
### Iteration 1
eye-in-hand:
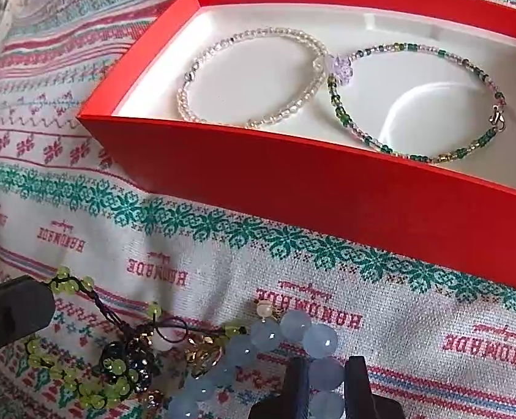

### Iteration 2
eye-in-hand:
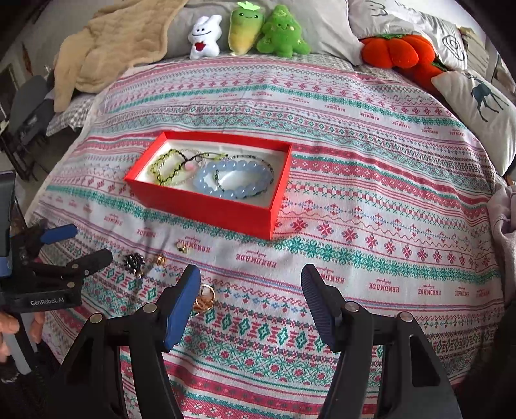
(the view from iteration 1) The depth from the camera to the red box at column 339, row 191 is 11.0 centimetres.
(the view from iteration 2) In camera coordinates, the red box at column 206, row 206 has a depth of 18.8 centimetres.
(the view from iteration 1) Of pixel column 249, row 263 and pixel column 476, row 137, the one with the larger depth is pixel column 249, row 263.
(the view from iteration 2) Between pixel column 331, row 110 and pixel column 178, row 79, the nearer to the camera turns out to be pixel column 331, row 110.
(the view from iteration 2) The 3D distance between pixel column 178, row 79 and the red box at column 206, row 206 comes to 43.1 centimetres.
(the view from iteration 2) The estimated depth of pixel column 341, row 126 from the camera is 29.5 centimetres.
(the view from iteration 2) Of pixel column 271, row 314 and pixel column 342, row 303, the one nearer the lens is pixel column 342, row 303.
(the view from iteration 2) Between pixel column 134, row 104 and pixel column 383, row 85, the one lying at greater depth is pixel column 134, row 104.
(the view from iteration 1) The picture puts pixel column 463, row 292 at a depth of 11.4 centimetres.
